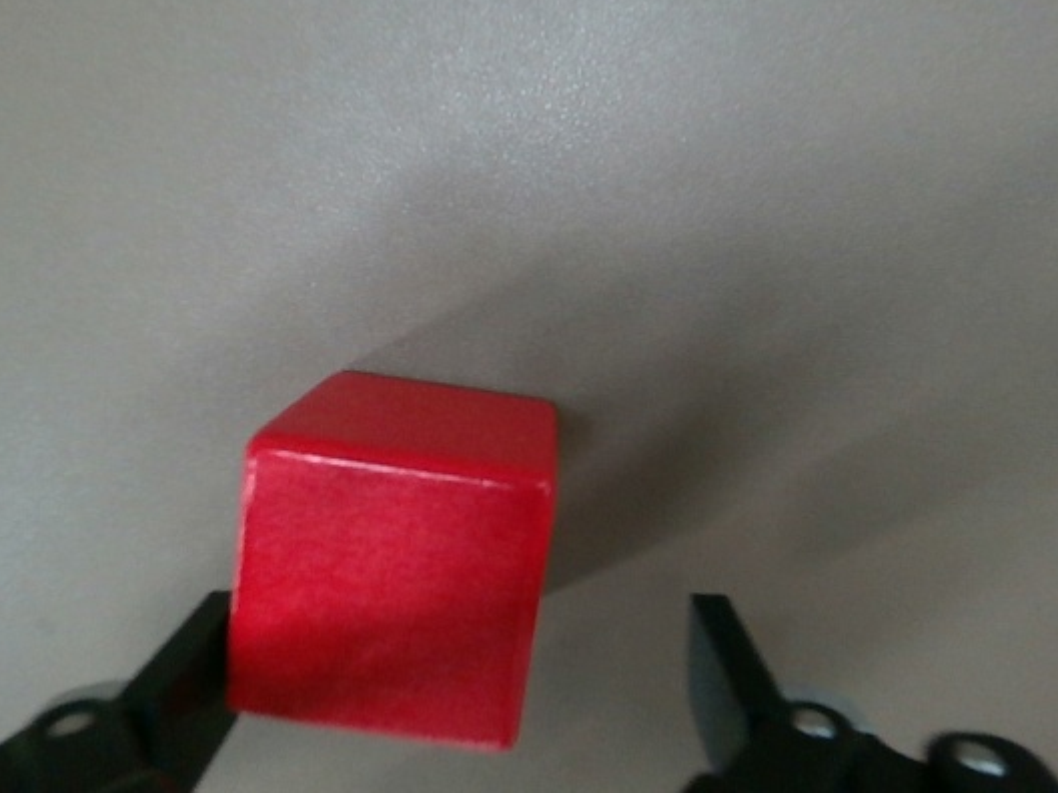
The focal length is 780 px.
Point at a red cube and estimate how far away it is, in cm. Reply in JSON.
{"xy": [399, 493], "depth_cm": 12.0}
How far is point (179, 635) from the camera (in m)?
0.132
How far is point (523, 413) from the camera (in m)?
0.151
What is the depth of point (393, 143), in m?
0.155
